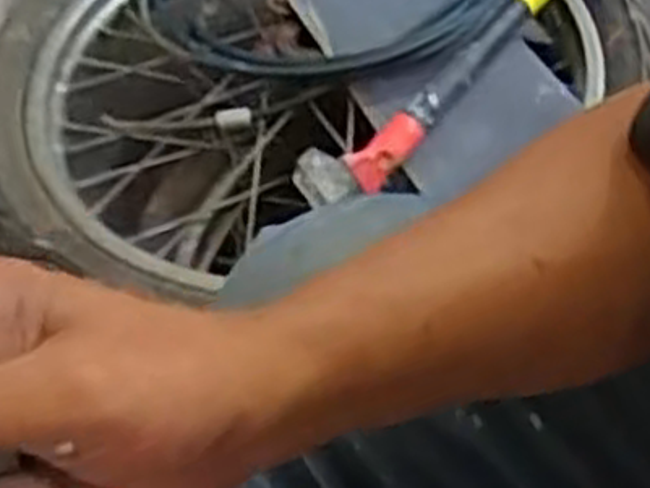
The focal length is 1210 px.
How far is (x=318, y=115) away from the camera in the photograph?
910mm

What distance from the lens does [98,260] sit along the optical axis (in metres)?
0.860

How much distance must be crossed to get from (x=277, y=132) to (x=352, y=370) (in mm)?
571

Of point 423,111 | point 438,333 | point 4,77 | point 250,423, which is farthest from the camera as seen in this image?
point 4,77

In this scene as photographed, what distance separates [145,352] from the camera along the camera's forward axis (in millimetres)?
329

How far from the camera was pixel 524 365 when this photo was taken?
0.403 meters

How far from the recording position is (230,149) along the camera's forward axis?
100.4 cm

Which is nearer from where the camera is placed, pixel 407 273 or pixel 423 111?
pixel 407 273

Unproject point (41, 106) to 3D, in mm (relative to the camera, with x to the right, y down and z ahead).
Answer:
(-228, -111, 995)

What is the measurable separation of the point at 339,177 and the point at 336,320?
46.7cm

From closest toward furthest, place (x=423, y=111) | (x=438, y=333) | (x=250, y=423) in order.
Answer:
(x=250, y=423), (x=438, y=333), (x=423, y=111)

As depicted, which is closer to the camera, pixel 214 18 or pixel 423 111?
pixel 423 111

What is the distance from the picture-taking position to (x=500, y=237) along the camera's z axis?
405 millimetres

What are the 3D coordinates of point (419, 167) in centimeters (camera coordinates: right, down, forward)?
(6.7, -5.5, 86.5)

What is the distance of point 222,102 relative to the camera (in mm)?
933

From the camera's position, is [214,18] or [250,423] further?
[214,18]

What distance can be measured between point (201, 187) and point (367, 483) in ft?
1.872

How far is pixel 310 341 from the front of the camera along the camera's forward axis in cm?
36.1

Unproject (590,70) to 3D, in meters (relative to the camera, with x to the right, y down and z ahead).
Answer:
(0.208, -0.136, 0.937)

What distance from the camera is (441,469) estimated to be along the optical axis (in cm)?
45.3

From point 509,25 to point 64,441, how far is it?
26.57 inches

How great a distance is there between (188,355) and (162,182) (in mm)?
672

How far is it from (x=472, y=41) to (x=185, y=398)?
2.022 ft
